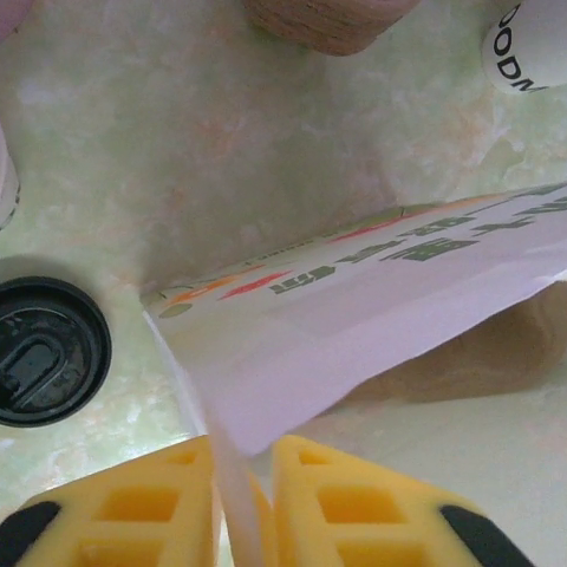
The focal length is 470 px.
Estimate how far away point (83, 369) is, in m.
0.276
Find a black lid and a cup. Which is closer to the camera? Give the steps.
Black lid: at (31, 343), depth ≈ 26.0 cm
Cup: at (545, 44), depth ≈ 31.6 cm
Compare the depths: 26.0 < 31.6
Answer: black lid
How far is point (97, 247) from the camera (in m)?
0.299
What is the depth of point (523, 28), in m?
0.329
